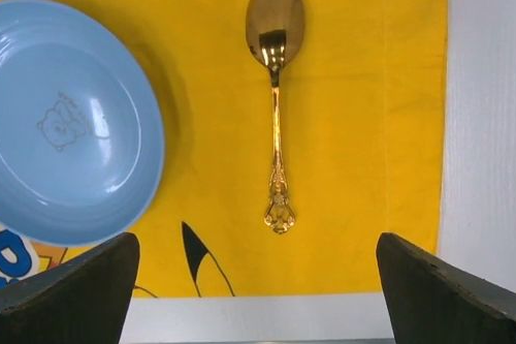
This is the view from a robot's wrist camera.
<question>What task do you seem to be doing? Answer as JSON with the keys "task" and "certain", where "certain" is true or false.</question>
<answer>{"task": "possibly picking up the gold spoon or arranging it with the blue dish", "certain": false}</answer>
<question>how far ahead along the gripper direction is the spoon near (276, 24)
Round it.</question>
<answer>0.20 m</answer>
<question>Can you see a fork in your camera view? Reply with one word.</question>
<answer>No</answer>
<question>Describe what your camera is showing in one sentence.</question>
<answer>A gold-coloured spoon with an ornate handle lies on a yellow cloth beside a blue plate or bowl with a small animal drawing on it, with two dark gripper fingers at the lower corners.</answer>
